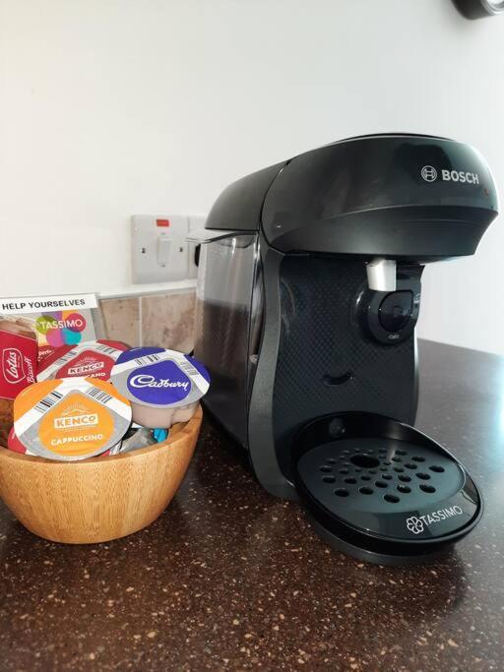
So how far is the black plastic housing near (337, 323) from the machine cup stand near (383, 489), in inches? 4.7 inches.
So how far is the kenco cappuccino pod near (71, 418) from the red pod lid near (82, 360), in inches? 2.6 inches.
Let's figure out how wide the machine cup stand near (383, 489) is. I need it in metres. 0.121 metres.
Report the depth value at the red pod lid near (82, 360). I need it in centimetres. 41.4 centimetres.
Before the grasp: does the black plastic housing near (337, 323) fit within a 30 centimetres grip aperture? Yes.
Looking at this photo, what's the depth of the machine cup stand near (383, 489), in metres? 0.395 metres.
